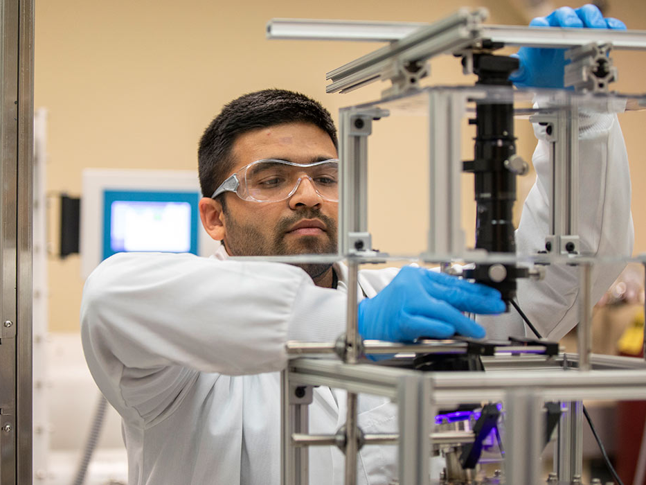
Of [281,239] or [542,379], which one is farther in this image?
[281,239]

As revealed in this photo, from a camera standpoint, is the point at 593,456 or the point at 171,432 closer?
the point at 171,432

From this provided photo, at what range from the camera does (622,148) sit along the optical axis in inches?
46.6

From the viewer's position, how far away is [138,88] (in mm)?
3209

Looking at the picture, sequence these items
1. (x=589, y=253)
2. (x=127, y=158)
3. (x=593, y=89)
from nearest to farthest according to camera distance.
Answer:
(x=593, y=89), (x=589, y=253), (x=127, y=158)

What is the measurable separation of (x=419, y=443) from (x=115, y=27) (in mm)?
2962

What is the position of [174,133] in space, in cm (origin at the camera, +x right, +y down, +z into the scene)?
(-71, -52, 325)

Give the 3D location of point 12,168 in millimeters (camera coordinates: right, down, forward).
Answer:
(-661, -157, 1454)

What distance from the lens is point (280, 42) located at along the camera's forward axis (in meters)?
3.26

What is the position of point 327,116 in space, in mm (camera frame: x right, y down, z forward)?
(11, -291, 1570)

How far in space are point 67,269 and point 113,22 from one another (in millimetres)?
1167

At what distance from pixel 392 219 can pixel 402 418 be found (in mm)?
515

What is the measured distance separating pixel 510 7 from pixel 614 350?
72.6 inches

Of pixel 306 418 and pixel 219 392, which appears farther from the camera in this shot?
pixel 219 392

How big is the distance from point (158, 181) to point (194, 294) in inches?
66.5

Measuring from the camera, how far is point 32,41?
4.91 feet

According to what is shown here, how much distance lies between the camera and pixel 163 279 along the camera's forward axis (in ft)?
3.10

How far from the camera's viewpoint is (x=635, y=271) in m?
3.51

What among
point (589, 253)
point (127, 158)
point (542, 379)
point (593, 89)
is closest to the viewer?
point (542, 379)

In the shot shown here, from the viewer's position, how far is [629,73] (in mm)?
2548

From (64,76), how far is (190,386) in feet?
7.68

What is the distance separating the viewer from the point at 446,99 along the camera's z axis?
739mm

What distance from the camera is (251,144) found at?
4.89 feet
